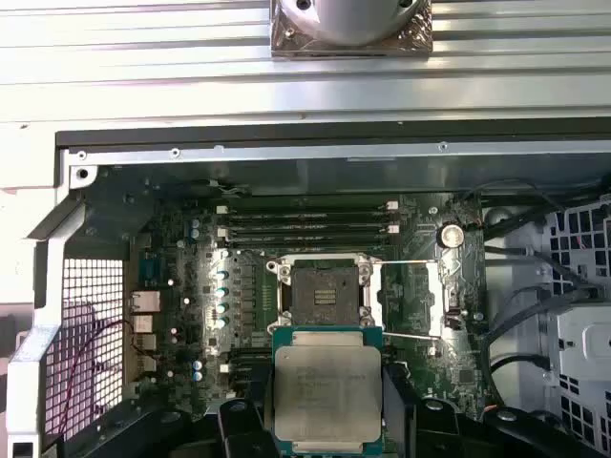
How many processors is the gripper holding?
One
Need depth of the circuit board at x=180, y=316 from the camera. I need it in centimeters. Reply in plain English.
Its depth is about 33.7 cm.
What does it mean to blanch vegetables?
Boil them briefly, then cool them in ice water
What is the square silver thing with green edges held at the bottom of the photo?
A computer processor (CPU)
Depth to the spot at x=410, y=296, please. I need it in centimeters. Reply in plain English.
I'd say 33.4 cm.
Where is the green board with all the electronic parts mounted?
Inside an open metal computer case
